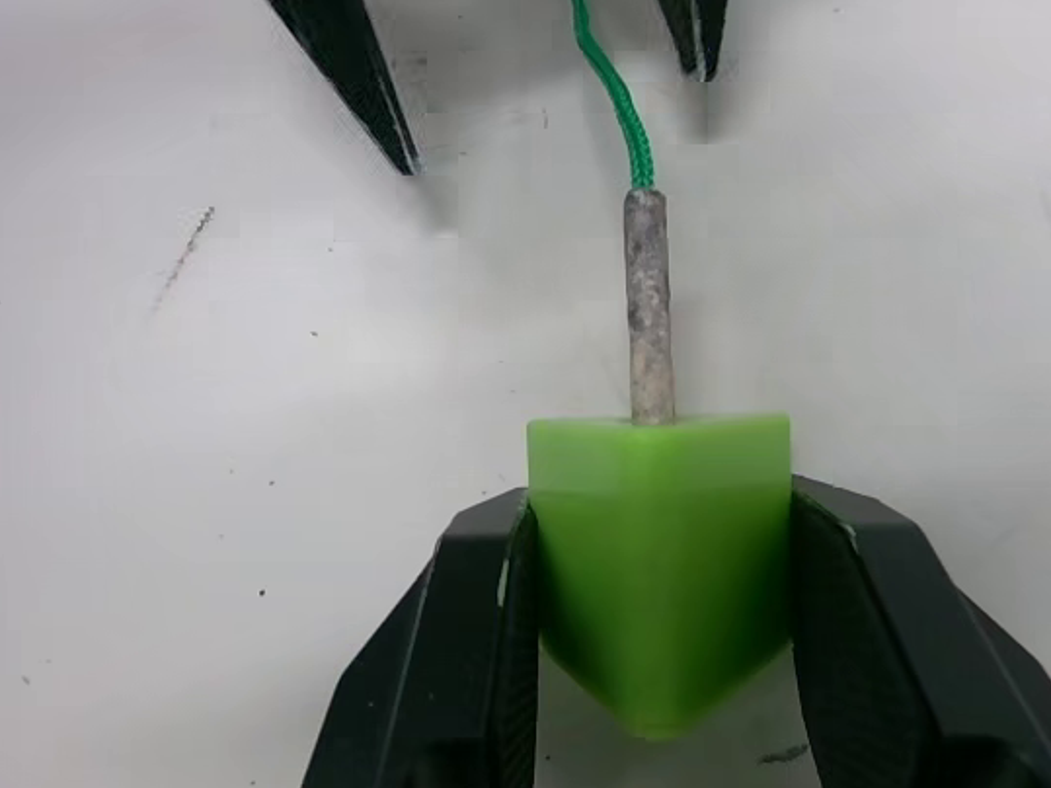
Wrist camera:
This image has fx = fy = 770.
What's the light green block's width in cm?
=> 2.7 cm
